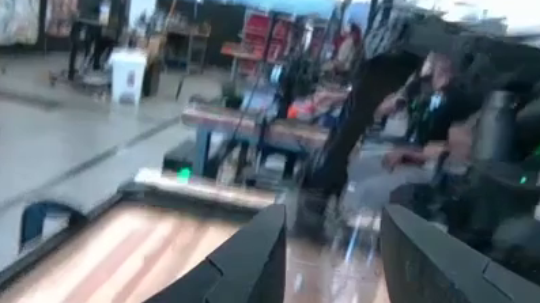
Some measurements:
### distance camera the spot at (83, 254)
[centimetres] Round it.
About 67 cm.

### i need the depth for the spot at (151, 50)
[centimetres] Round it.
About 512 cm.

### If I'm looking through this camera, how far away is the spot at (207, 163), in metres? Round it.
About 2.09 m.

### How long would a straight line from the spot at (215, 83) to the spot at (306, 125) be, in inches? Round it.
About 136 in.

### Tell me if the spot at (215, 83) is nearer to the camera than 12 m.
Yes.

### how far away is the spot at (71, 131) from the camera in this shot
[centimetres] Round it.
About 417 cm.

